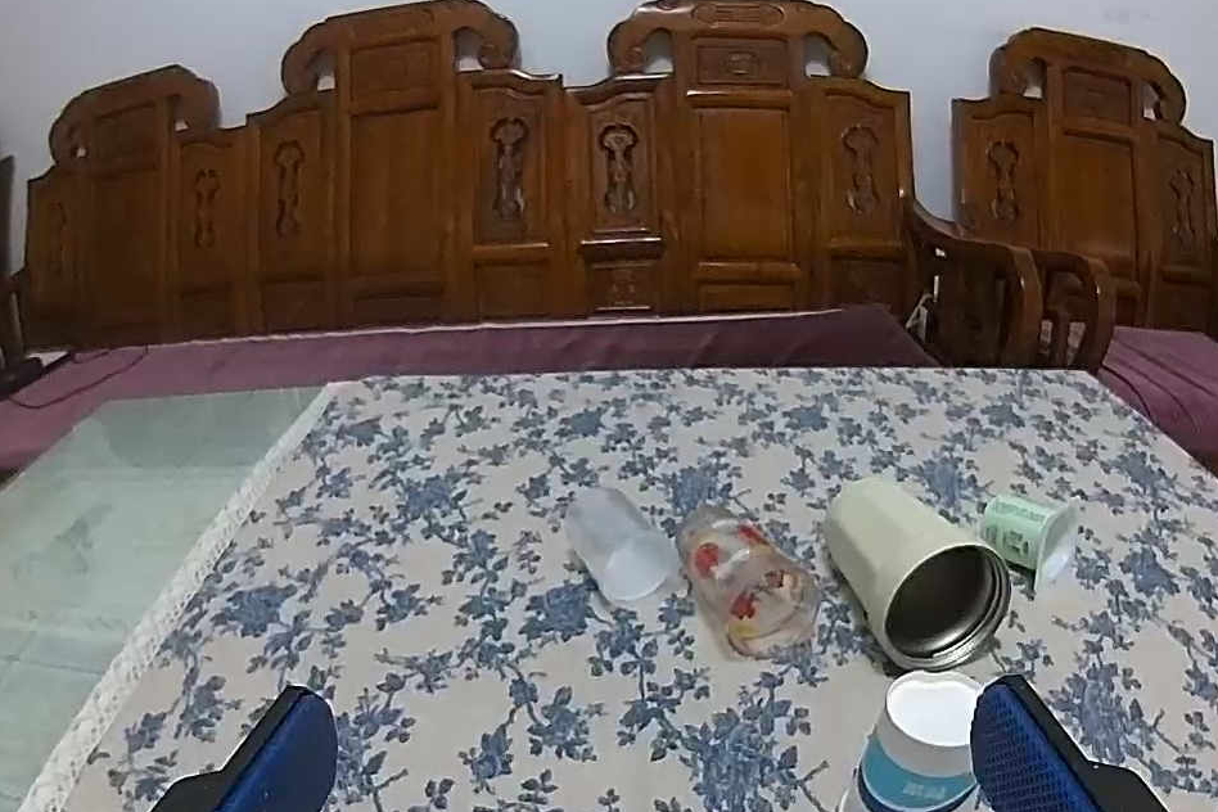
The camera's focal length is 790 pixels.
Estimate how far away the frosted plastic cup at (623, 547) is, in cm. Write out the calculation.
True size ≈ 8.9 cm
Endpoints: (586, 489), (653, 594)
Apparent size = √((653 − 586)² + (594 − 489)²) = 125 px
Depth = focal length × true size / apparent size = 790 × 8.9 / 125 = 56.2 cm
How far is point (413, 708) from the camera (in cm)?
44.3
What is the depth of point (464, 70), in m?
1.437
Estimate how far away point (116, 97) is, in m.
1.392
